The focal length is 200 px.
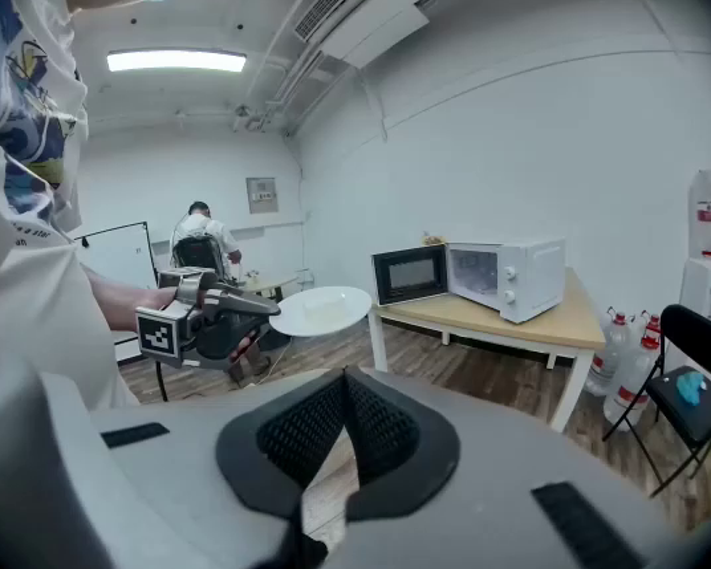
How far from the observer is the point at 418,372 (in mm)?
1504

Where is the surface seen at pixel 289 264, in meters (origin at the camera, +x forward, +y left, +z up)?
(3.058, 1.039, 0.308)

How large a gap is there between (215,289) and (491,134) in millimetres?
1823

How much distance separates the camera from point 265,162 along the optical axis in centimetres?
260.3

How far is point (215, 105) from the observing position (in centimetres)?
165.9

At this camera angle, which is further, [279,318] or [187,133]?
[187,133]

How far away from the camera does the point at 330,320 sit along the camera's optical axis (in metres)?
0.278

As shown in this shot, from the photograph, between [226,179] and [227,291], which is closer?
[227,291]

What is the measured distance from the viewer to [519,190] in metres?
1.089

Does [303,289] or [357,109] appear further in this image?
[303,289]

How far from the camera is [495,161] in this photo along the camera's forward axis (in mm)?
1136

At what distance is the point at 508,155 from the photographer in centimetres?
105.6

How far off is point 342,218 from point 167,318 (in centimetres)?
243.3

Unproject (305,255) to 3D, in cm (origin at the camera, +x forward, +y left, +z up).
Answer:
(322.2, 82.3, 47.9)

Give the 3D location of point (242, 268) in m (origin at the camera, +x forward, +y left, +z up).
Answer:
(2.593, 1.606, 0.208)

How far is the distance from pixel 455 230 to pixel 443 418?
1.716 metres

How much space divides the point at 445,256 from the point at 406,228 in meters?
1.033

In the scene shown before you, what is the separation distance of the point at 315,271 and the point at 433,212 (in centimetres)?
206.9

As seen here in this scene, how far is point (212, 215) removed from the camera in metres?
2.250

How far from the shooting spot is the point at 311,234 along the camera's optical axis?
9.896 feet

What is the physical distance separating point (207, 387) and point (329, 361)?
1144 millimetres

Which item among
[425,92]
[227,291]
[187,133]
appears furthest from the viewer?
[187,133]

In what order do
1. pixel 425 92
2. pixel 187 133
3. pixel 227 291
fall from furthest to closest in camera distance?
pixel 187 133 → pixel 425 92 → pixel 227 291
